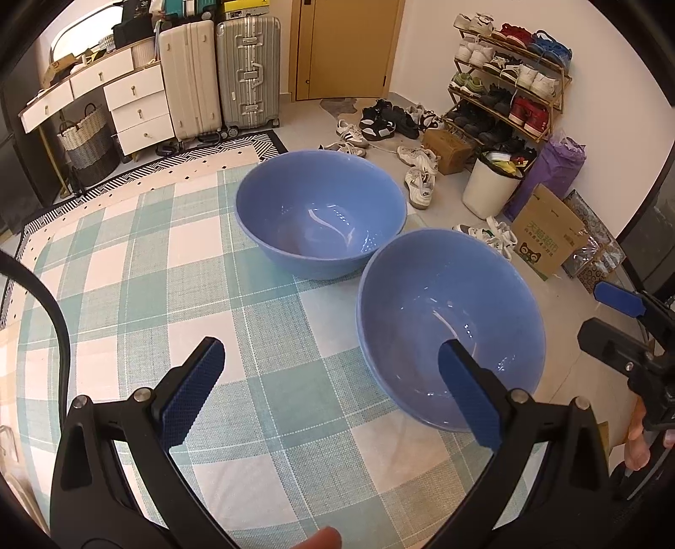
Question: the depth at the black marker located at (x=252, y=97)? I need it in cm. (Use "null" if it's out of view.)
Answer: null

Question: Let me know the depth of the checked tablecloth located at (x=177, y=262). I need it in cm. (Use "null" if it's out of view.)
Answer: 33 centimeters

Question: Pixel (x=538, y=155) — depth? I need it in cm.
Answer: 111 centimeters

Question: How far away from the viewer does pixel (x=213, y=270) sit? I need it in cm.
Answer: 33 centimeters

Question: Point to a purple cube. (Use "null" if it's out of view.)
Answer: null

